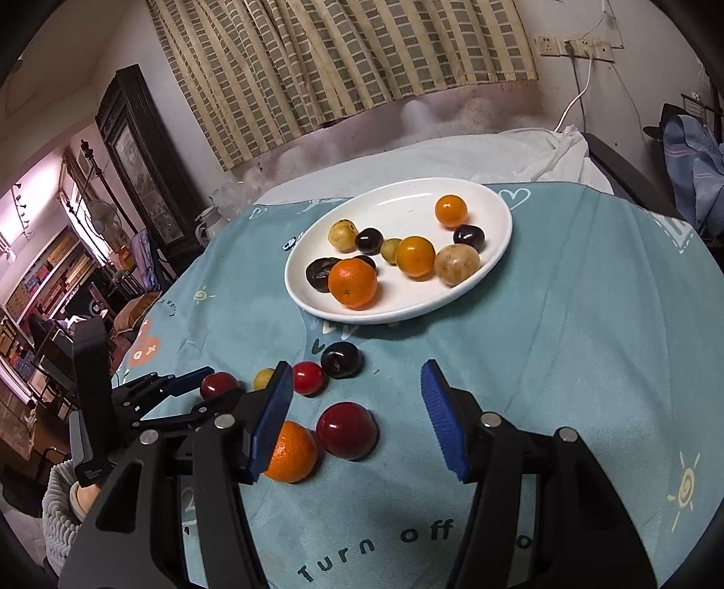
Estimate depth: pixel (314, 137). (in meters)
around 1.074 meters
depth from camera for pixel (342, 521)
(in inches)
around 5.1 inches
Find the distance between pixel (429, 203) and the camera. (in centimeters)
around 35.2 centimeters
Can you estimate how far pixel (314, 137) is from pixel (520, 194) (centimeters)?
around 105.5 centimeters
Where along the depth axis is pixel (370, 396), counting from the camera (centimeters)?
around 19.9 centimeters
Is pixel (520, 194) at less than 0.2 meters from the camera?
no
